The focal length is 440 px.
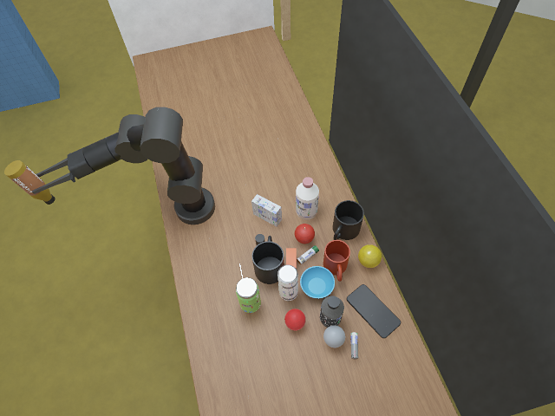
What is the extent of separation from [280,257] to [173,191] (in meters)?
0.359

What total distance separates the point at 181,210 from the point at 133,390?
1.071m

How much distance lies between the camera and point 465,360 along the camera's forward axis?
169.0 cm

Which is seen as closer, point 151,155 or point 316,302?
point 151,155

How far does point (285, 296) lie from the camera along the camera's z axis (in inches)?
47.44

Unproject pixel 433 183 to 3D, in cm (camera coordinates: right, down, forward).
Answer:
(55.5, -8.8, 156.4)

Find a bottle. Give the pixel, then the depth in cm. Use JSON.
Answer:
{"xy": [331, 311], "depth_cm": 110.9}

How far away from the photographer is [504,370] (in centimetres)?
143.5

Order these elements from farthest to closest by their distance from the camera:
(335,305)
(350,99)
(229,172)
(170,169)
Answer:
(350,99) > (229,172) > (170,169) > (335,305)

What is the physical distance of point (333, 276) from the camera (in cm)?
123.2

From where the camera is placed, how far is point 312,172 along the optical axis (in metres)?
1.470

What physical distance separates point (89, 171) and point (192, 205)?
12.13 inches

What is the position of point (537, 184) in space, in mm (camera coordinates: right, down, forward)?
(1468, -135, 2482)

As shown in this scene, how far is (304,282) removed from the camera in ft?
4.093

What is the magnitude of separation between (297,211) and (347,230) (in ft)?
0.559

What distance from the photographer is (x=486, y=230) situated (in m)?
1.324

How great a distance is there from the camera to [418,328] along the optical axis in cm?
207.2

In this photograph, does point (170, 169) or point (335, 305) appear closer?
point (335, 305)

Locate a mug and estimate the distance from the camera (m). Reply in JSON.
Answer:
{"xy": [336, 254], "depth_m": 1.301}

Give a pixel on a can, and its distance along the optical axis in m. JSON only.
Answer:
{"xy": [288, 282], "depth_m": 1.123}
